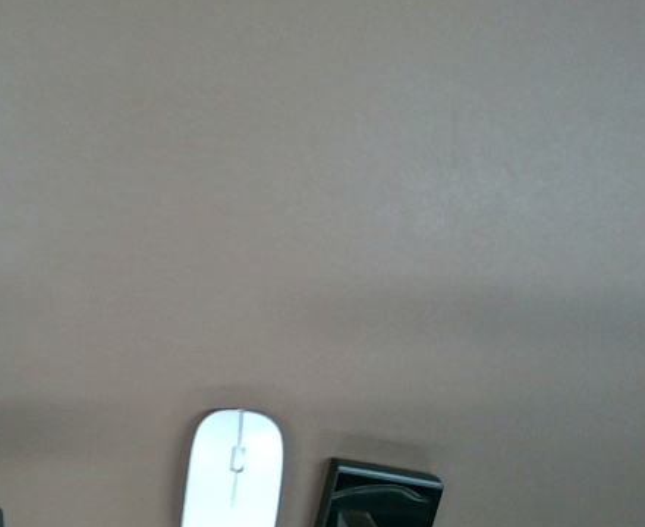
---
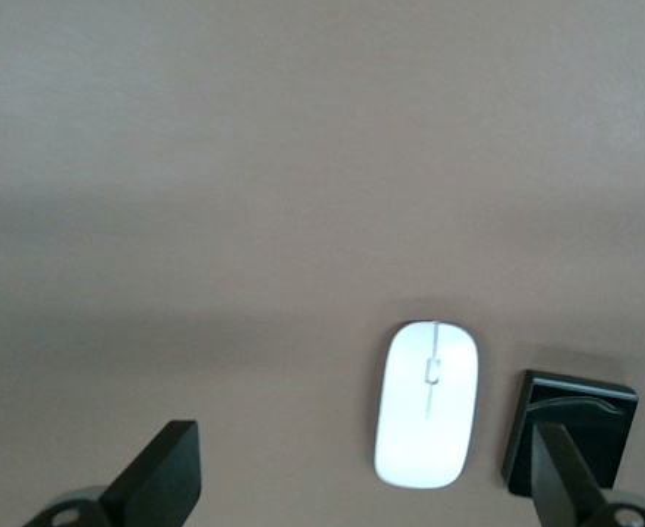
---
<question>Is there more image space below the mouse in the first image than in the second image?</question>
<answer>no</answer>
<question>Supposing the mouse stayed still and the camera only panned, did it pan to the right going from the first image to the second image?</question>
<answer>no</answer>
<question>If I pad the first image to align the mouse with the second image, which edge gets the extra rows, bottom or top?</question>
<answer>bottom</answer>
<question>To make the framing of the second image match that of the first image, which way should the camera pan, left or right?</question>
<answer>right</answer>
